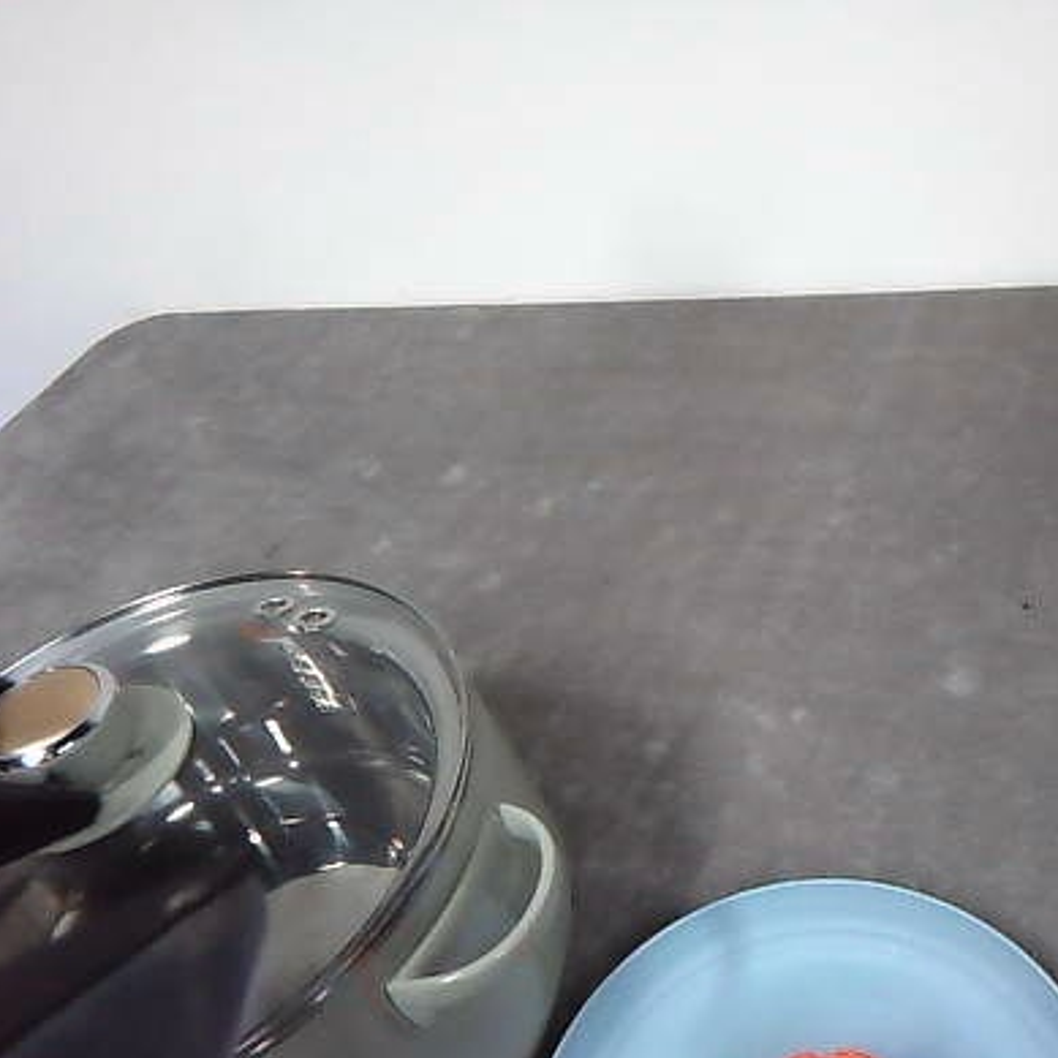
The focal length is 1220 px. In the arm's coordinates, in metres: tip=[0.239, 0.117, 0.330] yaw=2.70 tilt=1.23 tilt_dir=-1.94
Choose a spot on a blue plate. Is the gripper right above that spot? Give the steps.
Blue plate: at (999, 1018)
Going straight down, the gripper lands: below the picture
Offset right in the picture ≈ 0.057 m
Offset up in the picture ≈ 0.160 m
Picture right, in the arm's axes = (cos(yaw), sin(yaw)) = (cos(2.70), sin(2.70)) = (-0.904, 0.427)
Picture up, in the arm's axes = (-sin(yaw), cos(yaw)) = (-0.427, -0.904)
Move = offset right * picture right + offset up * picture up = 0.057 * (-0.904, 0.427) + 0.160 * (-0.427, -0.904) = (-0.120, -0.120) m
Goal = tip + move = (0.239, 0.117) + (-0.120, -0.120) = (0.119, -0.003) m
Distance to move = sqrt((-0.120)^2 + (-0.120)^2) = 0.170 m
Lined up (within 0.02 m)? 0.170 >= 0.02, so no
